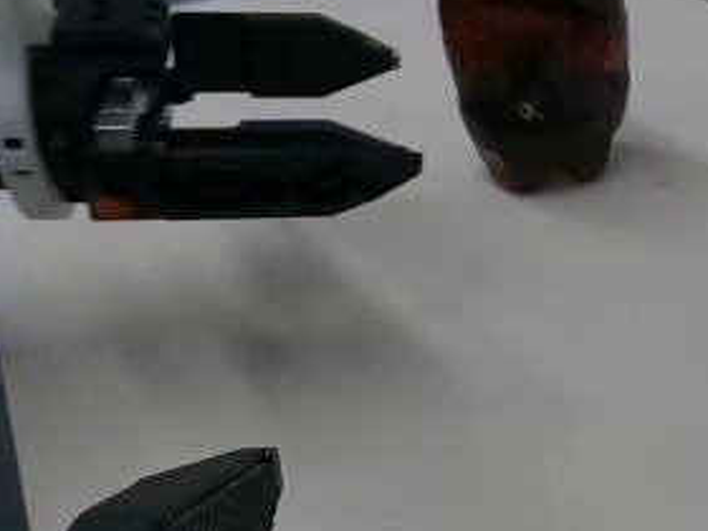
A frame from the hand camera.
What distance is there between the spot at column 137, row 87 and the spot at column 183, row 266, in m? Format: JSON -> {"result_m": 0.105}
How far away does the spot at column 29, row 89 sit from the point where this was shot, in m? Format: JSON -> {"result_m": 0.309}
Give the depth of the spot at column 256, row 92 relative to the camera. Give it in m. Format: JSON -> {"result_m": 0.378}
What is the distance between the camera and the spot at column 501, row 324, in m? Format: JSON -> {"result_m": 0.328}
Find the depth of the spot at column 59, row 109. Give it in m. Format: JSON -> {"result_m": 0.309}
